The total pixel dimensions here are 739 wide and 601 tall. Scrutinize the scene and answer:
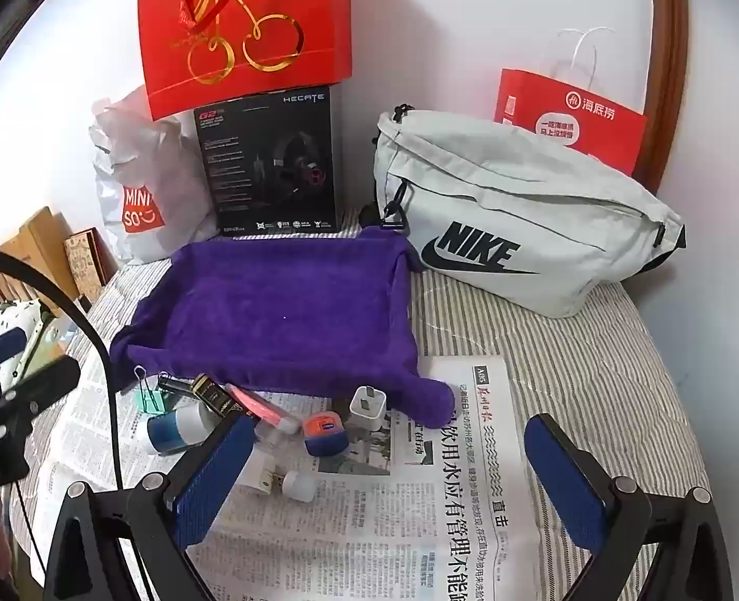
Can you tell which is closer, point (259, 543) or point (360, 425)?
point (259, 543)

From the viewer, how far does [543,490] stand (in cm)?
20.2

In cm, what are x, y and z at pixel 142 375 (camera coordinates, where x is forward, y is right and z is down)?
(30.0, -27.1, 8.2)

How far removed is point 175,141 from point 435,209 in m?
0.41

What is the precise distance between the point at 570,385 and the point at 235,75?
1.820 feet

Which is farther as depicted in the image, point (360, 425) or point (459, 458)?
point (360, 425)

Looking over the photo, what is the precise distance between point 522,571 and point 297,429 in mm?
224

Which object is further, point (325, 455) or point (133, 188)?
point (133, 188)

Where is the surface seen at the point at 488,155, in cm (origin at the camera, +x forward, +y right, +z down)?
(33.1, 13.8, -17.5)

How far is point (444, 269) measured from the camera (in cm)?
39.2

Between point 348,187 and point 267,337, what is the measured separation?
32.3cm

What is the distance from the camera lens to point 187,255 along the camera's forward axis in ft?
1.38

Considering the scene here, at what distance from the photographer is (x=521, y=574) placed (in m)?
0.15

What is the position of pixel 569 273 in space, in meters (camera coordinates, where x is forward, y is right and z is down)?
(0.297, 0.216, -0.033)

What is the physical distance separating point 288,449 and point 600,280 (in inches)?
14.59

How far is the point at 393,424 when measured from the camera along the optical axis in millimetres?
264

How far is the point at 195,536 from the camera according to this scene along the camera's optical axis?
0.06 metres

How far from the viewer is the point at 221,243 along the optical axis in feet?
1.41

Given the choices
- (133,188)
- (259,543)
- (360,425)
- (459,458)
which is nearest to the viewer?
(259,543)

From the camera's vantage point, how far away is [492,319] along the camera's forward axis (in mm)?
354

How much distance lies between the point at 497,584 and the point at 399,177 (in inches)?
16.44

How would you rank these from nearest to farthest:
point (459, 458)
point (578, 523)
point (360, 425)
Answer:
point (578, 523) → point (459, 458) → point (360, 425)

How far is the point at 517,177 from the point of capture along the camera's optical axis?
0.33 metres
